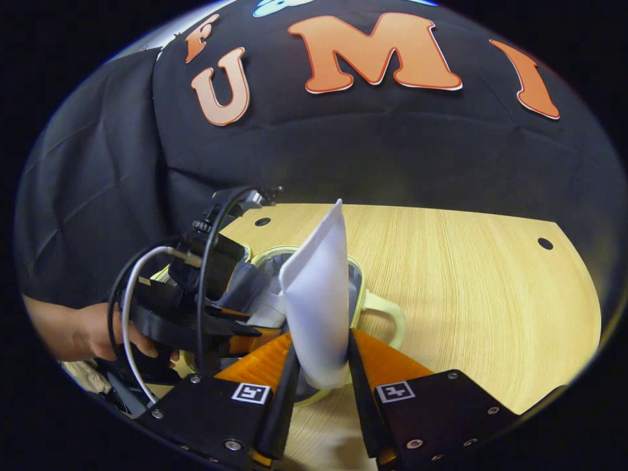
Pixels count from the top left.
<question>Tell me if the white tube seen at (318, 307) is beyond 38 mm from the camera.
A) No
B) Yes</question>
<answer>B</answer>
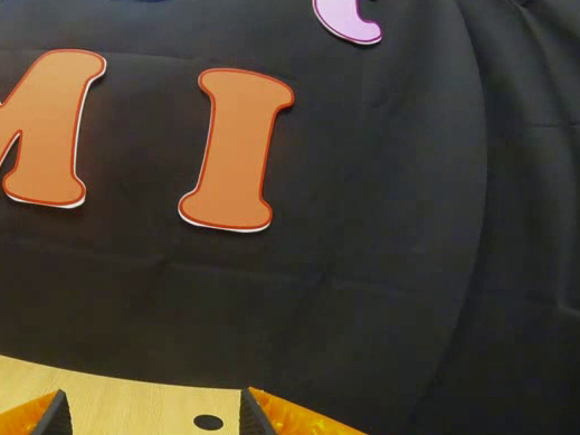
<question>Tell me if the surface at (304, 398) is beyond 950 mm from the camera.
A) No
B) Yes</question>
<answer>A</answer>
